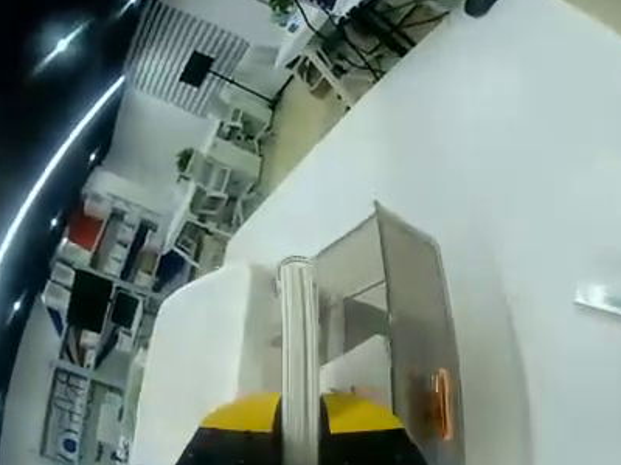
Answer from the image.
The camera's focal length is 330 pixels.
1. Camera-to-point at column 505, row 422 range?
0.7 ft
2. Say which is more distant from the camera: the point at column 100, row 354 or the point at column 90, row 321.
The point at column 100, row 354
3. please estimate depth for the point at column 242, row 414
0.3 ft
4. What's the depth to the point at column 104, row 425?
8.0 ft
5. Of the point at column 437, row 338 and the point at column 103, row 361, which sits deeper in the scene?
The point at column 103, row 361
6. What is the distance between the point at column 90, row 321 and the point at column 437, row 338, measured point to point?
10.1 ft
